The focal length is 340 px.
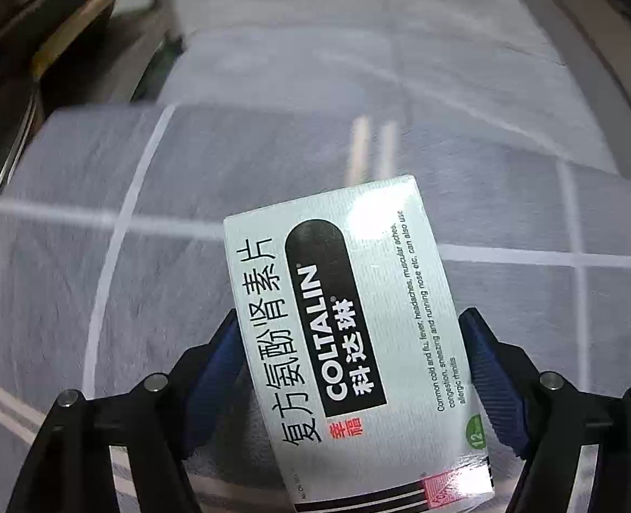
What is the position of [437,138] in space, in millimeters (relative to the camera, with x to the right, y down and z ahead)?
(67, -65, 169)

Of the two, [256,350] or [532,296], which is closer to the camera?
[256,350]

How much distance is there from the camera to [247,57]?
1.676 feet

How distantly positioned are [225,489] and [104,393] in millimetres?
72

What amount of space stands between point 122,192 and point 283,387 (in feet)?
0.451

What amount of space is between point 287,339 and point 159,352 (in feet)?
0.245

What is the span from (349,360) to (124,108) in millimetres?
205

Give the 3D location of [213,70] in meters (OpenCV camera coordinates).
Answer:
(-0.188, -0.320, 0.503)

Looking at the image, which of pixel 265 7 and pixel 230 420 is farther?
pixel 265 7

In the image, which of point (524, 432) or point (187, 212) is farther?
point (187, 212)

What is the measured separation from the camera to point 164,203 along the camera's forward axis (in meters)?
0.158

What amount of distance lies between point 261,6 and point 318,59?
243mm

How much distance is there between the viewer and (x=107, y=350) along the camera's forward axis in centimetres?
13.6

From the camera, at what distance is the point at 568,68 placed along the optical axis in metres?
0.529

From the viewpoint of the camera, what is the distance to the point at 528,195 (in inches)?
6.22

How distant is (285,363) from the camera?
0.099 meters

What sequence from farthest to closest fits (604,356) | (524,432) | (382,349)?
(604,356) → (382,349) → (524,432)

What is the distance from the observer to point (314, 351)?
9.8 centimetres

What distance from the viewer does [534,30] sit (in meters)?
0.573

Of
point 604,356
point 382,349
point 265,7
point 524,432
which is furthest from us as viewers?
point 265,7

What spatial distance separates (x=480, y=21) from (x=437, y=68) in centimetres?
27.2

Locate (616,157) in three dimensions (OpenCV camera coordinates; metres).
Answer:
(0.585, -0.184, 0.437)

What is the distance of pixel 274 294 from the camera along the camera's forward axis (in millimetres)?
105
